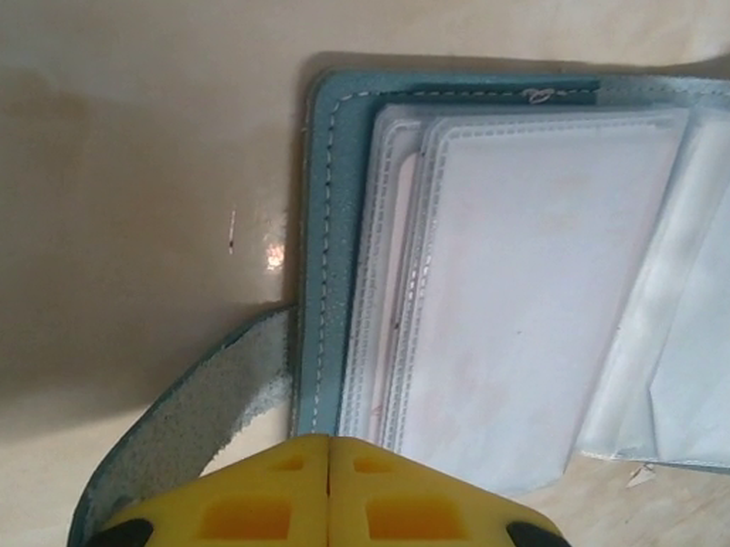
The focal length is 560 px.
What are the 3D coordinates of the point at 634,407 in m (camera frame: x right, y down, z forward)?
(0.071, 0.035, 0.152)

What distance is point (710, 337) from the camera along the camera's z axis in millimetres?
144

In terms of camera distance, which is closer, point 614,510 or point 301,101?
point 301,101

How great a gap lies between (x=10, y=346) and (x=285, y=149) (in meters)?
0.052

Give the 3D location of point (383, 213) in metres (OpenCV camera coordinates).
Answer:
(0.003, -0.010, 0.091)

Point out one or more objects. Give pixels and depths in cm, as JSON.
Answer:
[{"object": "strap", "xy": [186, 411], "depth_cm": 9.3}]

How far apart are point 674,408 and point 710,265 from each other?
4.2 centimetres

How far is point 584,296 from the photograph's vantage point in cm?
12.0

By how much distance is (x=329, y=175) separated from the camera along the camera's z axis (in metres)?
0.089

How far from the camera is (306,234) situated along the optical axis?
92mm

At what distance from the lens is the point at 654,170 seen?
0.114 m

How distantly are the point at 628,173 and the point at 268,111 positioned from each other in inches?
2.76

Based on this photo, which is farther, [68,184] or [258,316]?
[258,316]

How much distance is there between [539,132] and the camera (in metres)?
0.094

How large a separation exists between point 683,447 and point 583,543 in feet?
0.245

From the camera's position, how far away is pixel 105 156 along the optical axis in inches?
2.95

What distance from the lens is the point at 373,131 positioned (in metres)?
0.088

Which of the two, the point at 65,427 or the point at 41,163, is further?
the point at 65,427
